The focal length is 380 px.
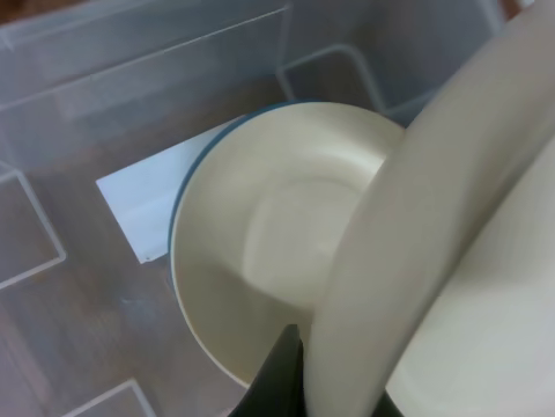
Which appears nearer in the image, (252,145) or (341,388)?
(341,388)

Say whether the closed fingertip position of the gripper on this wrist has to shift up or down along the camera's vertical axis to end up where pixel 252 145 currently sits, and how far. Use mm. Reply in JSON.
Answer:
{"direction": "up", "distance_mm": 80}

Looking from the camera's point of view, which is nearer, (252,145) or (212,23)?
(252,145)

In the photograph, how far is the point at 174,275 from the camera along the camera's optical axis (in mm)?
241

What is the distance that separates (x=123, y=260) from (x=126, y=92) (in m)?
0.13

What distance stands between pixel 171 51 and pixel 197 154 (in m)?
0.09

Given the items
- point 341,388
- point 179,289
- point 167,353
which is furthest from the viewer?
point 167,353

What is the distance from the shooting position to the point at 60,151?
0.29 meters

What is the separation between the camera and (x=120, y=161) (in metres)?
0.30

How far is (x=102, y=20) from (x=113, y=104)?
0.217 feet

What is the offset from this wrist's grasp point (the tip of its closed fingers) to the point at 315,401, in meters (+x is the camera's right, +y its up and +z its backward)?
(-0.001, 0.000, 0.028)

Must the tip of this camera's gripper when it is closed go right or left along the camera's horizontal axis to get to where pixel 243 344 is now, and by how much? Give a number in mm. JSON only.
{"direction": "left", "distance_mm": 31}

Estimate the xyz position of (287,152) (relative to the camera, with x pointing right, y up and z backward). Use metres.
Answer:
(0.008, 0.043, -0.285)

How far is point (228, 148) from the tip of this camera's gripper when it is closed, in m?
0.19

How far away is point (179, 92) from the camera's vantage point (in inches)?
12.07

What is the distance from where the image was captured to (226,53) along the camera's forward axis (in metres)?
0.31

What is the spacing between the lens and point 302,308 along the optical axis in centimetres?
29.8

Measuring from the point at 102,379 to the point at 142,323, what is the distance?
0.157 feet

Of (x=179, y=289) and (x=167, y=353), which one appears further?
(x=167, y=353)

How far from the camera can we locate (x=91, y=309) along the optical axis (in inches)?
11.39

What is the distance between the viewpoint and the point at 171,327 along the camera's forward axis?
298mm

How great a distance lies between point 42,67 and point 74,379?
0.755 ft

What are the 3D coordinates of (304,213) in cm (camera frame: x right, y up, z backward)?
(2.3, -0.4, -30.3)

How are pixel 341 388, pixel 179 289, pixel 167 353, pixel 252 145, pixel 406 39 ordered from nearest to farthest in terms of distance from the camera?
pixel 341 388 < pixel 179 289 < pixel 252 145 < pixel 167 353 < pixel 406 39

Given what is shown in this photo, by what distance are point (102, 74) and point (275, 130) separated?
0.14 m

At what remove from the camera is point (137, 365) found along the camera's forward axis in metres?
0.29

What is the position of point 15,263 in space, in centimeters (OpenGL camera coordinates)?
(-18.6, -3.9, -28.2)
